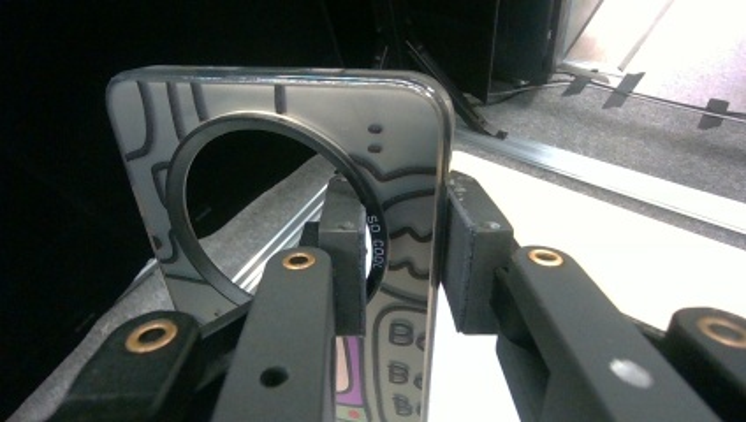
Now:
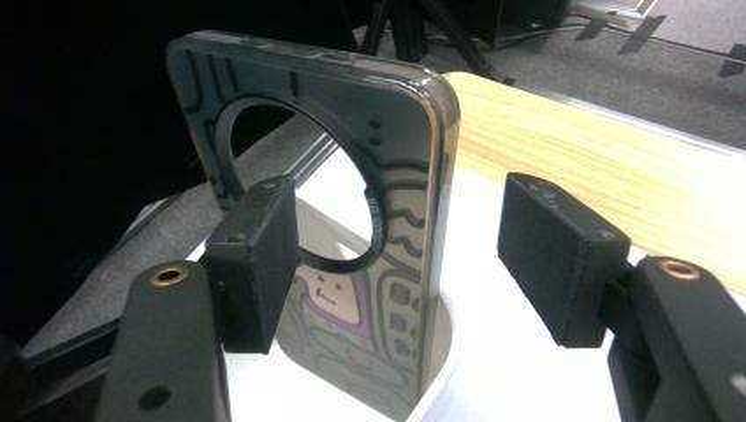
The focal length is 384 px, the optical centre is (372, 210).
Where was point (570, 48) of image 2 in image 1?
[558, 103]
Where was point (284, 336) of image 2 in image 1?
hidden
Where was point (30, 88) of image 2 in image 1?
[51, 152]
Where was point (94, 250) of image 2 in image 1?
[97, 304]
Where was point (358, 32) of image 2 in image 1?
hidden
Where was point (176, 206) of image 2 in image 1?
hidden
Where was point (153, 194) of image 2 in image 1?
hidden
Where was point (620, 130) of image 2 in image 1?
[598, 208]
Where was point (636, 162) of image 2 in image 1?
[613, 239]
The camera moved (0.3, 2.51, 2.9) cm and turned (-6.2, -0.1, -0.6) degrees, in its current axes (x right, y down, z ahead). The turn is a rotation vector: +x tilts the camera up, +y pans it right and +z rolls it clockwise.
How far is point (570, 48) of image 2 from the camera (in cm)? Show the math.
In image 1: (558, 103)
Lens distortion: small
Corrected for the turn = (558, 103) rotated by (6.2, 0.1, 0.6) degrees = (567, 59)
Shift in y = 59 - 48 = 11 px
Pixels from centre = 59 - 210 = -151 px
Depth = (focal length · move down - pixels from centre · move ahead) / shift = (384 · 2.51 - (-151) · 2.9) / 11 = (963.84 - (-437.9)) / 11 = 1401.74 / 11 = 127.4 cm
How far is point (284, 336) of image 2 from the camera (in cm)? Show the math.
In image 1: hidden, so can't triangulate
Depth by eye ≈ 18.2 cm
